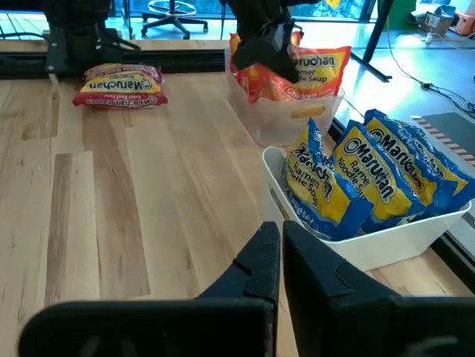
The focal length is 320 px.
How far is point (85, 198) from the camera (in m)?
0.37
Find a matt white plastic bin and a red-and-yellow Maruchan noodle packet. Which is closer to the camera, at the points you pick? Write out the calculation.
Matt white plastic bin: pixel (381, 248), depth: about 30.7 cm
Red-and-yellow Maruchan noodle packet: pixel (122, 85), depth: about 49.9 cm
Compare the depths: 30.7 < 49.9
Closer to the camera: matt white plastic bin
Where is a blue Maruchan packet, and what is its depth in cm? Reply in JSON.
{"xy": [331, 208], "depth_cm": 27.5}
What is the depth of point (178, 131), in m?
0.49
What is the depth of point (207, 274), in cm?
31.8
